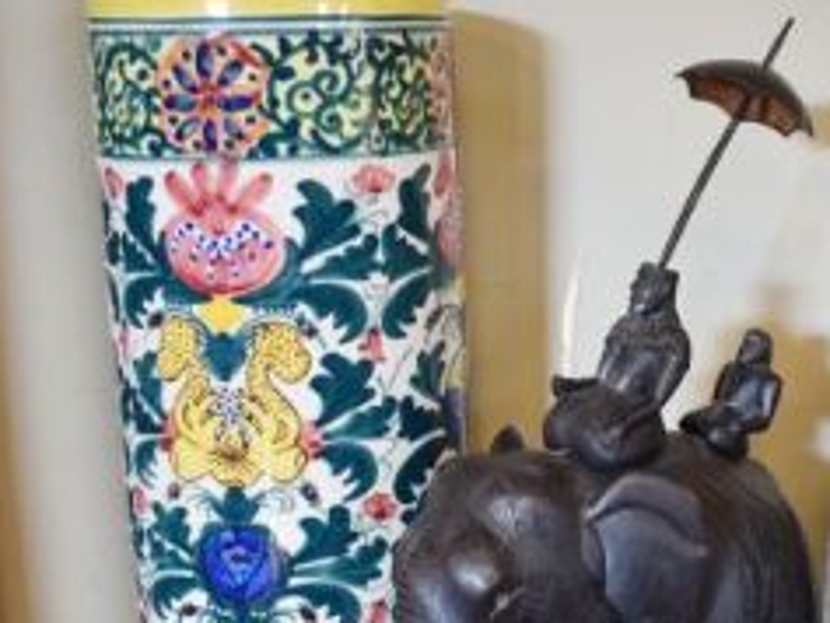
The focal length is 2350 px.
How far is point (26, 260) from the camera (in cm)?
142.2
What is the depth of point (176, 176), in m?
1.174
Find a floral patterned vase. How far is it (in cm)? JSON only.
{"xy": [278, 383], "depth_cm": 119.9}
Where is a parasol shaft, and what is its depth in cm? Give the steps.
Pixel: (716, 155)
Opposite edges: (660, 264), (789, 19)
Apparent size = sqrt((789 - 660)**2 + (264 - 19)**2) = 277 px
Real size ~ 14.4 cm
Depth = focal length * real size / apparent size = 2350 * 14.4 / 277 = 122.2 cm
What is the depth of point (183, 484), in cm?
122.1
